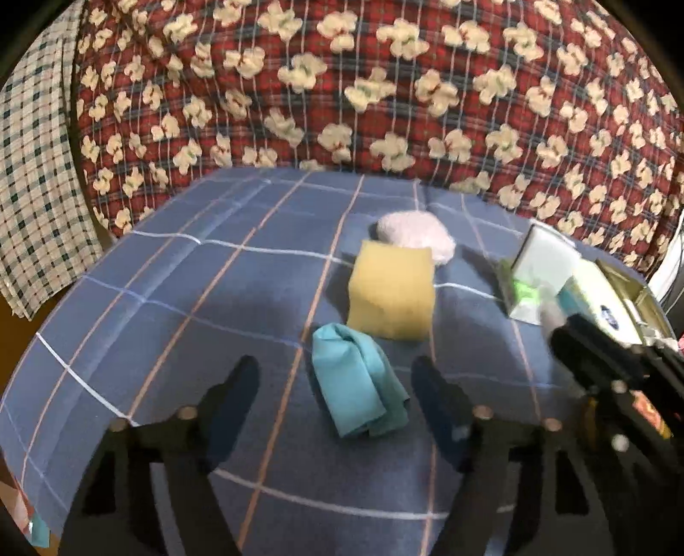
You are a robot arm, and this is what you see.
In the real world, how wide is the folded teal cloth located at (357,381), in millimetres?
39 millimetres.

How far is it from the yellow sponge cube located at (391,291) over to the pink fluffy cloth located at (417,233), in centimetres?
9.6 centimetres.

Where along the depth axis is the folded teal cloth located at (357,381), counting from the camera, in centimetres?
12.5 centimetres.

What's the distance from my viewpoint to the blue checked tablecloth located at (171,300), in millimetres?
185 millimetres.

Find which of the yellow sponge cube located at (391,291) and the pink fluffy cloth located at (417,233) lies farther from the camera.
The pink fluffy cloth.

